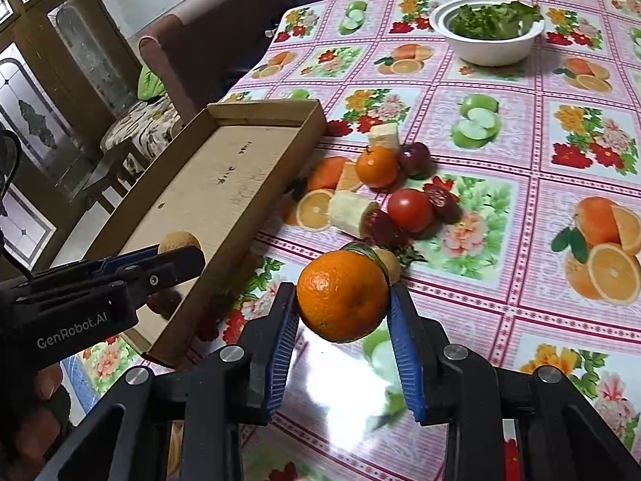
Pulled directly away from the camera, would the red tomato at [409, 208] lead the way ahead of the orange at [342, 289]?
Yes.

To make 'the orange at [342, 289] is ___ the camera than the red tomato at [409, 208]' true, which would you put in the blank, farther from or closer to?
Closer to.

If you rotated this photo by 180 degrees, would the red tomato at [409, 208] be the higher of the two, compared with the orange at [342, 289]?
No.

